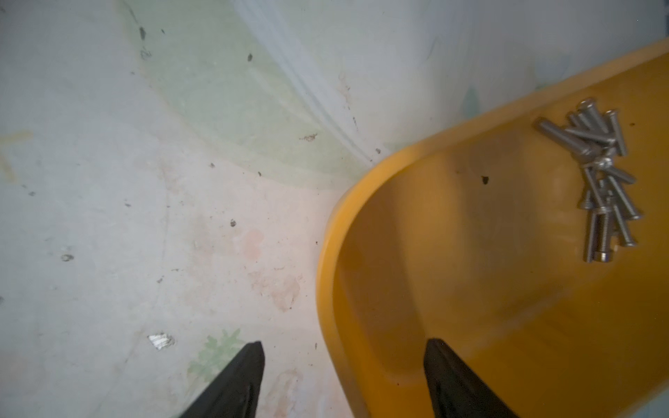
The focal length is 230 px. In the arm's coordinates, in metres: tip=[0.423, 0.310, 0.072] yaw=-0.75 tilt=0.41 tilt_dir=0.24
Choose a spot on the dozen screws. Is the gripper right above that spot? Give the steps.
Dozen screws: pixel (601, 173)
Spot straight below the gripper: (318, 290)
Error right in the picture ≈ 0.218 m
Error up in the picture ≈ 0.074 m
Picture right, in the arm's axes = (cos(yaw), sin(yaw)) = (cos(-0.75), sin(-0.75)) = (0.732, -0.682)
Picture up, in the arm's axes = (-sin(yaw), cos(yaw)) = (0.682, 0.732)
Move = error right · picture right + error up · picture up = 0.218 · (0.732, -0.682) + 0.074 · (0.682, 0.732) = (0.210, -0.095) m
New position = tip + move = (0.423, 0.310) + (0.210, -0.095) = (0.633, 0.215) m
Length of the move = √(0.210² + (-0.095)²) = 0.230 m
Lined up (within 0.02 m)? 0.230 ≥ 0.02, so no
